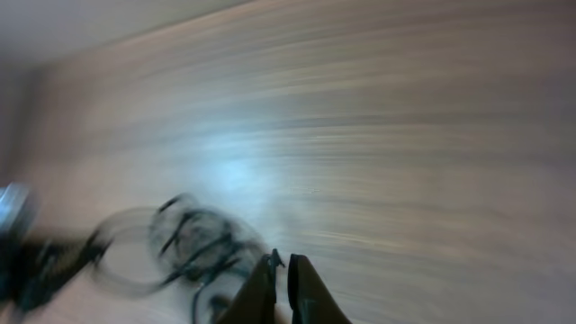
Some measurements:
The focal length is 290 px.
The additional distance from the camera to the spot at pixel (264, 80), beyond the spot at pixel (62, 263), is 12 cm.
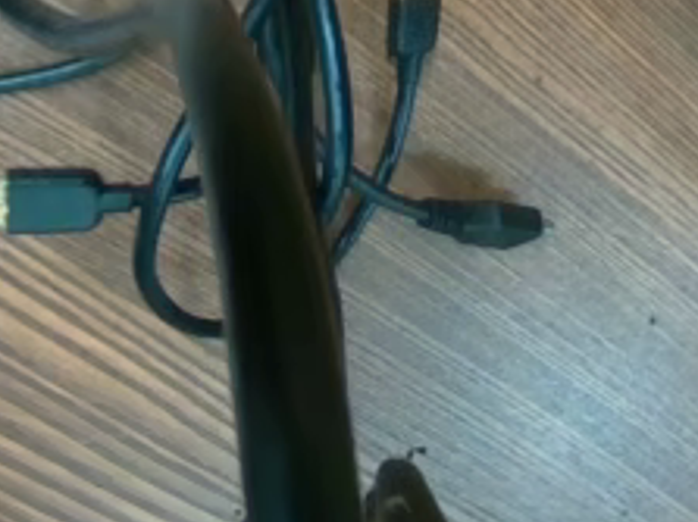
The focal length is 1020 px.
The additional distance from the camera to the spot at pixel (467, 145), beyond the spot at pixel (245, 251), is 25 cm.
